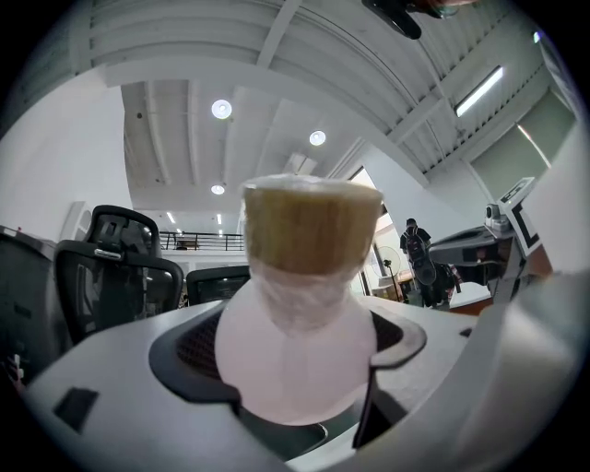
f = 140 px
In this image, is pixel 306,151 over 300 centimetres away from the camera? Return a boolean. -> True
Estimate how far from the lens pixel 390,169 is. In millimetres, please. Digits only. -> 3321
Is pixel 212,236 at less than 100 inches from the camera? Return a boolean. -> False
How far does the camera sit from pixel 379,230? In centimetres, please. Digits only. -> 402.2
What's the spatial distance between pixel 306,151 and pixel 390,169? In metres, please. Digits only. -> 3.243
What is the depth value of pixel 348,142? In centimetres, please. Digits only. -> 439.2
